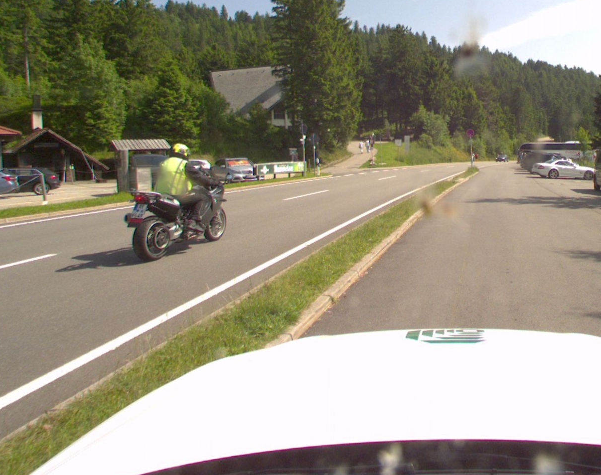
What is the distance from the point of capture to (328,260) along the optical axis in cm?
657

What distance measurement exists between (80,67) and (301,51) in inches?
705

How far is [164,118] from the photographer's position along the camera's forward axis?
44025 mm

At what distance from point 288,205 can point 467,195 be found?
6334mm

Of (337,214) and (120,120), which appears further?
(120,120)

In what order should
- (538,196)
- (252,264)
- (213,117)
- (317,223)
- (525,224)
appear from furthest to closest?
(213,117)
(538,196)
(317,223)
(525,224)
(252,264)

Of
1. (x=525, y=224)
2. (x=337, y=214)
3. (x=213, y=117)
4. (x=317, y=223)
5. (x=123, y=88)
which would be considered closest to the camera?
(x=525, y=224)

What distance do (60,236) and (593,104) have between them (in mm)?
44097

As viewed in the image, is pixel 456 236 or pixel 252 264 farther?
pixel 456 236

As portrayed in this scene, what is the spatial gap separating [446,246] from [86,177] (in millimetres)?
37560

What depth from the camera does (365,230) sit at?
8.33 meters

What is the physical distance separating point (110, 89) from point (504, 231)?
40.8 meters

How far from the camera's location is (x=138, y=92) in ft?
157

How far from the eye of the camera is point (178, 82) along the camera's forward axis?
45530mm

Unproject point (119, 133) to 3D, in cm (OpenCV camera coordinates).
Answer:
(-1426, -879, 4504)

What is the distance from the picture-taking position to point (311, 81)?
46.5 metres

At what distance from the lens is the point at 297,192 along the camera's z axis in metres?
19.3

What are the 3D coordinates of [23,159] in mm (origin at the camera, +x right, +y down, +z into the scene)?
(-17491, -5492, 38028)

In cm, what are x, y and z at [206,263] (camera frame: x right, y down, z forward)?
(-117, 32, 741)

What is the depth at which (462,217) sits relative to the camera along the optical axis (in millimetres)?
10683

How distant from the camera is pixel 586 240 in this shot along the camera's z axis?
718cm

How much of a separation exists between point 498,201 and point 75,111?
40528mm

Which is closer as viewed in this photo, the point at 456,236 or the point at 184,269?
the point at 184,269
